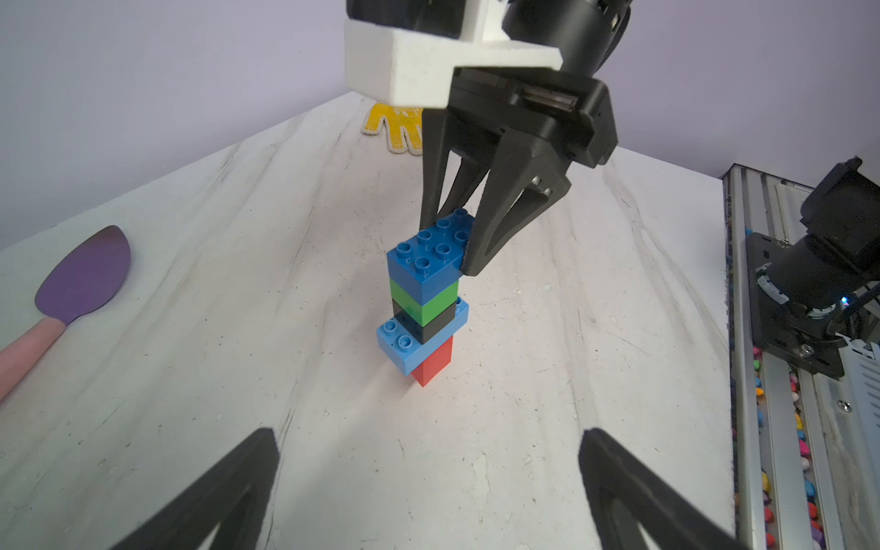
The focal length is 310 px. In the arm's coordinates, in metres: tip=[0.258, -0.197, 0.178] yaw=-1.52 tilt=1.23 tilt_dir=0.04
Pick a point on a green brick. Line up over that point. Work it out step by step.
Green brick: pixel (426, 312)
Spot straight below the gripper: (426, 523)
Gap right in the picture ≈ -0.004 m
Gap up in the picture ≈ 0.084 m
Picture right, in the arm's axes = (cos(yaw), sin(yaw)) = (cos(-1.52), sin(-1.52)) = (0.051, -0.999)
Picture up, in the arm's axes = (-sin(yaw), cos(yaw)) = (0.999, 0.051)
Move = gap right × picture right + gap up × picture up = -0.004 × (0.051, -0.999) + 0.084 × (0.999, 0.051) = (0.084, 0.008) m
Goal = tip + move = (0.258, -0.197) + (0.084, 0.008) = (0.342, -0.189) m
Distance to move = √(0.084² + 0.008²) = 0.084 m
Lined up before the move (within 0.02 m)? 0.084 ≥ 0.02, so no
